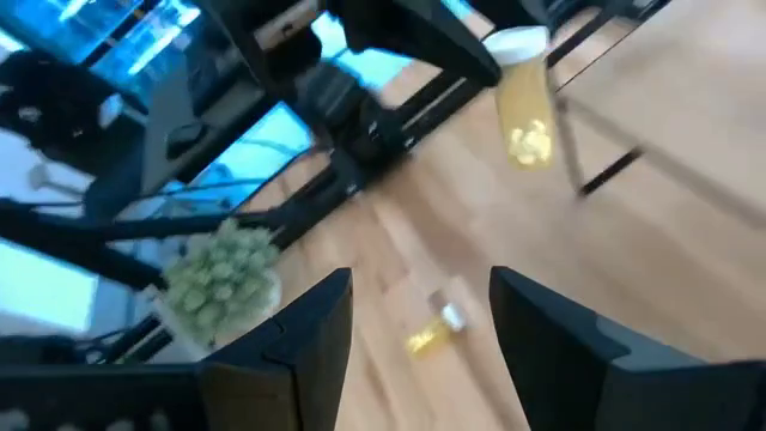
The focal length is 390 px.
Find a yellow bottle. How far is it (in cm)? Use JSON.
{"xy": [517, 46], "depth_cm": 17.2}
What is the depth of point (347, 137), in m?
0.544
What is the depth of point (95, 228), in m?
0.472
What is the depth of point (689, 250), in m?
0.331
